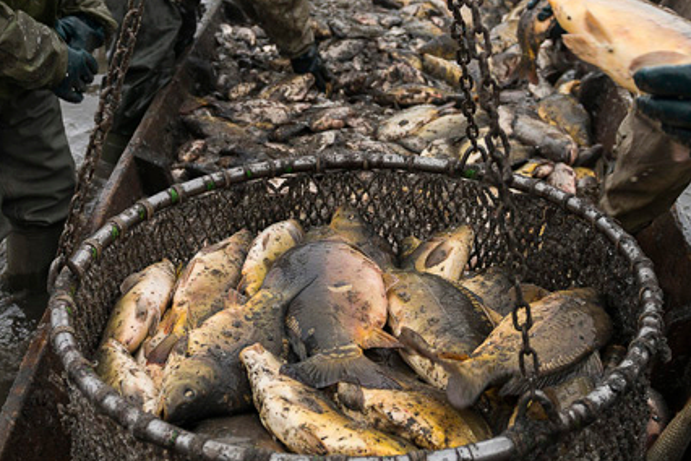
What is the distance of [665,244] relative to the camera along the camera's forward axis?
144 inches

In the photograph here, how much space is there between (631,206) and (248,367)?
1696 millimetres

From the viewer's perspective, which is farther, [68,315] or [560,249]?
[560,249]

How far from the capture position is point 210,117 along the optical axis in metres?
5.20

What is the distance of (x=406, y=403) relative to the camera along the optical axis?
7.77 ft

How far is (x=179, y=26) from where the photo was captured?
5.54 m

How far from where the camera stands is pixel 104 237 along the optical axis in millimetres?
2921

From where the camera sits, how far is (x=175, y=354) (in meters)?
2.63

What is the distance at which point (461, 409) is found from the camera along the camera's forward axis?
2402mm

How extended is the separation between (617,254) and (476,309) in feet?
1.65

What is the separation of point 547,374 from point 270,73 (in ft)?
13.5

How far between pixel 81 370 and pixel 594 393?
1293mm

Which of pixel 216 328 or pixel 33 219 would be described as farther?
pixel 33 219

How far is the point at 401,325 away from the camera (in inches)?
109

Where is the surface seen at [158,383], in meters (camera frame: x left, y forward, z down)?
(0.57, 2.68, 0.47)

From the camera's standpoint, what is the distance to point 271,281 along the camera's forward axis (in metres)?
2.96

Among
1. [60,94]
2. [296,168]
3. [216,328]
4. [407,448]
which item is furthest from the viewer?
[60,94]

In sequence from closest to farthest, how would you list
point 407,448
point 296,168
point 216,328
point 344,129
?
point 407,448 → point 216,328 → point 296,168 → point 344,129

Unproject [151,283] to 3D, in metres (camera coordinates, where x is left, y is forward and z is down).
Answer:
(0.67, 3.03, 0.18)

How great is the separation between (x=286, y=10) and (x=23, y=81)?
2.20 meters

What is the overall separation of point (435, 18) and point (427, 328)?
4.99 m

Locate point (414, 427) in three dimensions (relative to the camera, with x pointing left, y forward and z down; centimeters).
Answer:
(-18, 231, 52)

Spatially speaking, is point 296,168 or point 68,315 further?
point 296,168
